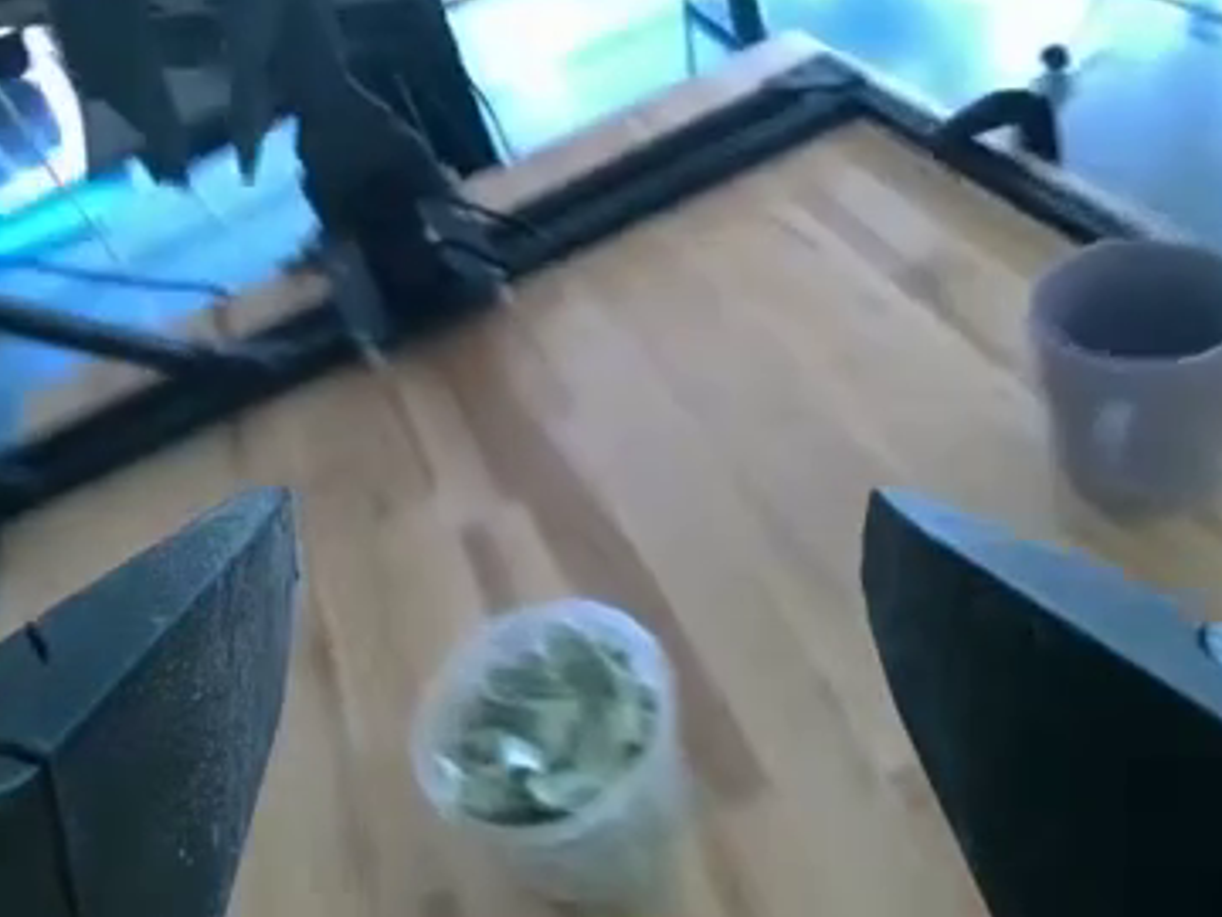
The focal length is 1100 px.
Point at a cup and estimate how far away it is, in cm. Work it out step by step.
Location: (1145, 307)
Opposite edges: (1145, 242), (1145, 511)
Span in the image = 511 − 242 = 269 px
True span ≈ 12.1 cm
Distance = focal length × true span ÷ span in the image = 1100 × 12.1 ÷ 269 = 49.5 cm
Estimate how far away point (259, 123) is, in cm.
36.8
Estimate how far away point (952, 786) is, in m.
0.090
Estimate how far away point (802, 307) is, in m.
0.686
